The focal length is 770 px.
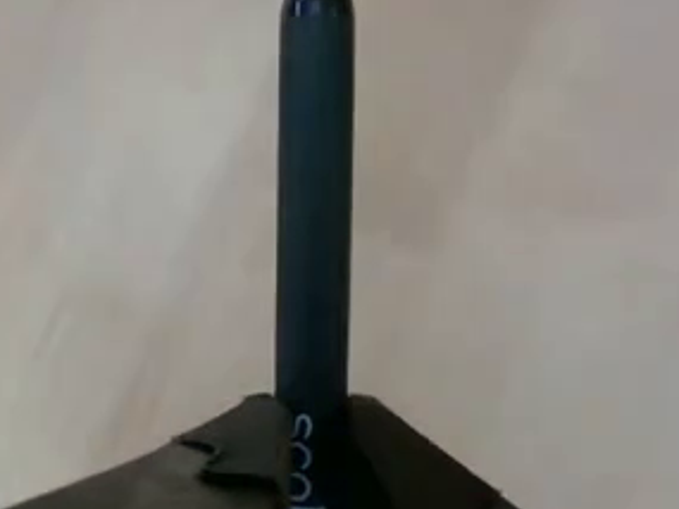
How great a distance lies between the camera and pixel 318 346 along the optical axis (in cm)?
9.6

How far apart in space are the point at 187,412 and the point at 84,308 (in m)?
0.03

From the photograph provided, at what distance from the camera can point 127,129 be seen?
0.531 ft

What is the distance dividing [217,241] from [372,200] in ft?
0.11

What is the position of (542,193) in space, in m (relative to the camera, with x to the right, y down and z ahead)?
(0.040, -0.012, 0.167)

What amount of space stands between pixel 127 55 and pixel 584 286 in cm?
10.6

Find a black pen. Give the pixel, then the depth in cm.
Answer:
[313, 222], 9.8 cm

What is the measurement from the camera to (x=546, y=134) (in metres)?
0.17

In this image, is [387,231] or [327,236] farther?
[387,231]

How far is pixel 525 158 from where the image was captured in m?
0.17

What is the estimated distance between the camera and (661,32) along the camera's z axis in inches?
6.70

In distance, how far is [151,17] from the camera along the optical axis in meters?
0.16

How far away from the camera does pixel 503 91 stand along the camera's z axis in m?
0.17

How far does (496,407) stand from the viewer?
0.535 ft

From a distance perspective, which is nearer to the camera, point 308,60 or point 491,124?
point 308,60

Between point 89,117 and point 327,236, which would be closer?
point 327,236

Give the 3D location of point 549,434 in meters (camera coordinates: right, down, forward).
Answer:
(0.041, 0.037, 0.164)

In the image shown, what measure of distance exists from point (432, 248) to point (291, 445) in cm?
8.0
